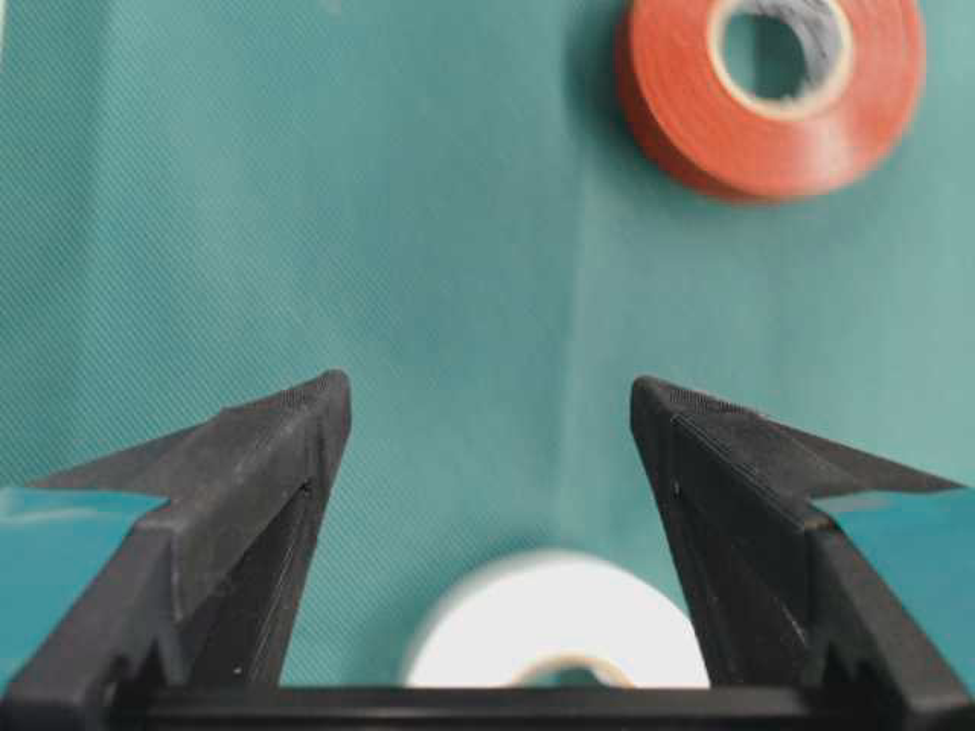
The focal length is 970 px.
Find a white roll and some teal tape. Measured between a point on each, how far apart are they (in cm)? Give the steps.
White roll: at (533, 616), depth ≈ 22.1 cm
Teal tape: at (58, 533), depth ≈ 9.1 cm
Offset in the image plane ≈ 6.8 cm
Depth offset = 22.1 - 9.1 = 13.0 cm
Straight-line distance = sqrt(offset in the image plane^2 + depth offset^2) = sqrt(6.8^2 + 13.0^2) = 14.7 cm
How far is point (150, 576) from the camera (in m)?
0.089
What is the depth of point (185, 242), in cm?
23.0
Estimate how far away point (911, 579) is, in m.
0.089
